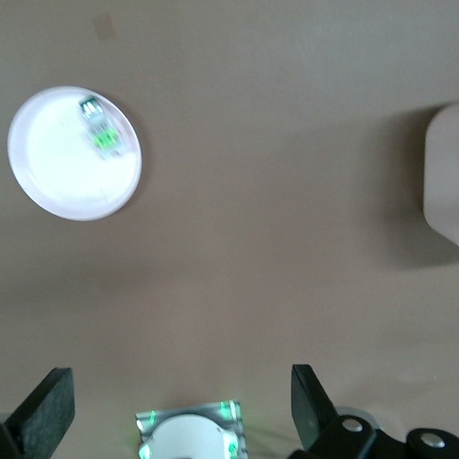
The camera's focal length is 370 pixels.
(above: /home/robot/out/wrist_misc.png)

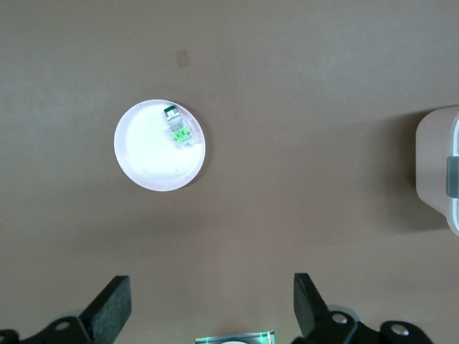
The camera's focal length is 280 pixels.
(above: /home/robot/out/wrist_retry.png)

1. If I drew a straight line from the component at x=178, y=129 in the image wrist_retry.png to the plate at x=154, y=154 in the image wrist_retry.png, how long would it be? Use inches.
3.3
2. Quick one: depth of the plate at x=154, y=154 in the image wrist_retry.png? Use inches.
22.7
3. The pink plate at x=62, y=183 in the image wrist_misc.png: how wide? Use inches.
7.5
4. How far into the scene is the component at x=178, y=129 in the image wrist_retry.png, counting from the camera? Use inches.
21.0
